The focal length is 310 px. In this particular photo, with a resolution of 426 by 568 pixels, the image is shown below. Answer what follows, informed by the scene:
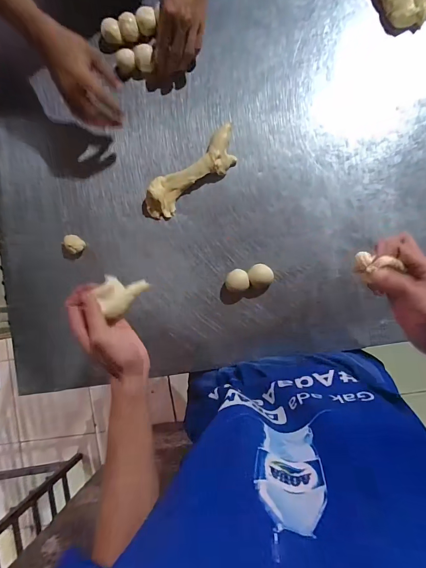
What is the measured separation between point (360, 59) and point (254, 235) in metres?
0.36

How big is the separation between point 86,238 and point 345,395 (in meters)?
0.52

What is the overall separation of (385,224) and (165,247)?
0.39 meters

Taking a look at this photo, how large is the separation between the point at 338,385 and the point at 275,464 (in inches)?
5.50

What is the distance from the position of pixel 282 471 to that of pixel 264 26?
0.72 m

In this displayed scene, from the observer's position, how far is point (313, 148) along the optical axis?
0.56 m

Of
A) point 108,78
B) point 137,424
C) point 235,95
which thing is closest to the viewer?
point 137,424

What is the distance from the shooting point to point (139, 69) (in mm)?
603

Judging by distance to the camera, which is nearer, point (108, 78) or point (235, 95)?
point (108, 78)

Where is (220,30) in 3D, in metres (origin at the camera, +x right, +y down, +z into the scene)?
(0.015, -0.477, 0.587)

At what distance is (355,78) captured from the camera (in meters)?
0.56

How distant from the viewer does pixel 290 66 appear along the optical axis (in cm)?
57.7

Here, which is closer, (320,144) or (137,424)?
(137,424)

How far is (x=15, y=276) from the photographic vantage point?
2.124 feet

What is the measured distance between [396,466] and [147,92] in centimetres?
69.0

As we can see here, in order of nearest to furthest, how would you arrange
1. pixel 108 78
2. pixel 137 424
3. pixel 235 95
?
pixel 137 424
pixel 108 78
pixel 235 95

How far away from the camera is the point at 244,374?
1.534 ft

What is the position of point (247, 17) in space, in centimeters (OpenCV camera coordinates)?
(6.5, -50.5, 58.9)

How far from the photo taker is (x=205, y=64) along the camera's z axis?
593 mm

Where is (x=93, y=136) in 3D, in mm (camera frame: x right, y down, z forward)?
(-236, -291, 616)

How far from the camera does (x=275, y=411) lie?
332 millimetres

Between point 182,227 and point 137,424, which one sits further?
point 182,227

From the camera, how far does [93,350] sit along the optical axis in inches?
14.43
